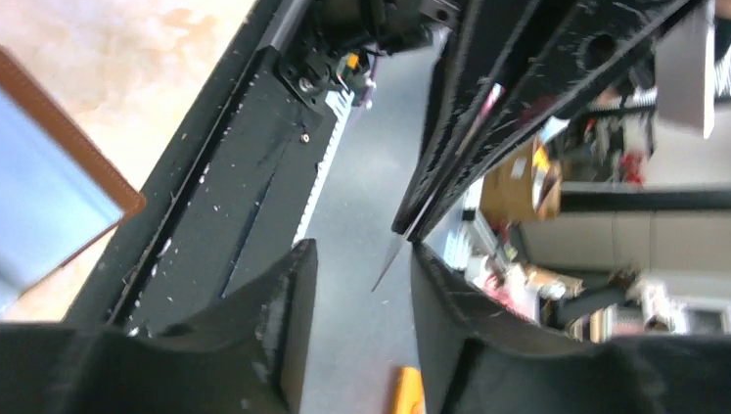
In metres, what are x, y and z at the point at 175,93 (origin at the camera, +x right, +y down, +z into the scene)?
(-0.141, -0.084, 0.309)

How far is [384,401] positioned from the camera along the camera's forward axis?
551 millimetres

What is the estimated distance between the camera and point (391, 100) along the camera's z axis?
0.59 m

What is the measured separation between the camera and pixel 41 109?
204 mm

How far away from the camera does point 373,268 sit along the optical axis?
53.5 cm

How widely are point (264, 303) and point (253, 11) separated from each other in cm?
35.9

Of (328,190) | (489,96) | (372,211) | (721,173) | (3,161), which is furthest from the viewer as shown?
(721,173)

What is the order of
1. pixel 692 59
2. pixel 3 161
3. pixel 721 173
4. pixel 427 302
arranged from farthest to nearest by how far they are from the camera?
pixel 721 173, pixel 692 59, pixel 3 161, pixel 427 302

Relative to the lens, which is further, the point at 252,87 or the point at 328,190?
the point at 328,190

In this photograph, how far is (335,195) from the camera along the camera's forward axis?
47.1cm

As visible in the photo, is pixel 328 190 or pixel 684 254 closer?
pixel 328 190

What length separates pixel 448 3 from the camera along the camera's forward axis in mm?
353

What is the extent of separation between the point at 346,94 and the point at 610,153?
4.05 m

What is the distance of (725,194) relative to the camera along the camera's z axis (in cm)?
317.5

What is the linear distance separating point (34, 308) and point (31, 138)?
0.322 ft

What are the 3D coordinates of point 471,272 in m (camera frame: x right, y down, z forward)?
(0.201, 0.125, 0.811)

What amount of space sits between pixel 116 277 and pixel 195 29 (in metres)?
0.19

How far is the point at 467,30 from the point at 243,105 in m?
0.28

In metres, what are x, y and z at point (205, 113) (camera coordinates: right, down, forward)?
(-0.128, -0.076, 0.336)

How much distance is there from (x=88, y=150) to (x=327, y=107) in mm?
269

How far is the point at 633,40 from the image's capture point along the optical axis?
0.11m

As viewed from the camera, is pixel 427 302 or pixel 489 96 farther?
pixel 489 96

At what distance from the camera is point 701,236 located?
334.6 centimetres
